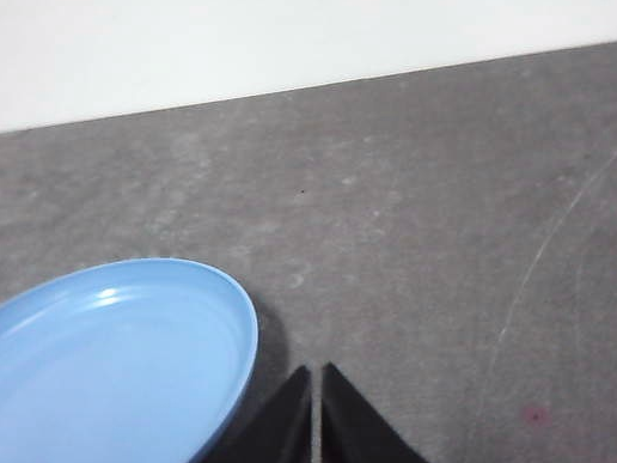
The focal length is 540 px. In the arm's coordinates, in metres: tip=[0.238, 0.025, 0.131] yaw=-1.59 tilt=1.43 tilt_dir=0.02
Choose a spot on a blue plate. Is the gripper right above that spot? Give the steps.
Blue plate: at (90, 387)
Where the gripper would land: below the picture
Gap right in the picture ≈ -0.153 m
Gap up in the picture ≈ 0.133 m
Picture right, in the arm's axes = (cos(yaw), sin(yaw)) = (cos(-1.59), sin(-1.59)) = (-0.019, -1.000)
Picture up, in the arm's axes = (-sin(yaw), cos(yaw)) = (1.000, -0.019)
Move = gap right * picture right + gap up * picture up = -0.153 * (-0.019, -1.000) + 0.133 * (1.000, -0.019) = (0.136, 0.150) m
Target = tip + move = (0.238, 0.025) + (0.136, 0.150) = (0.374, 0.175) m
Distance to move = sqrt(0.136^2 + 0.150^2) = 0.202 m
Lined up (within 0.02 m)? 0.202 >= 0.02, so no
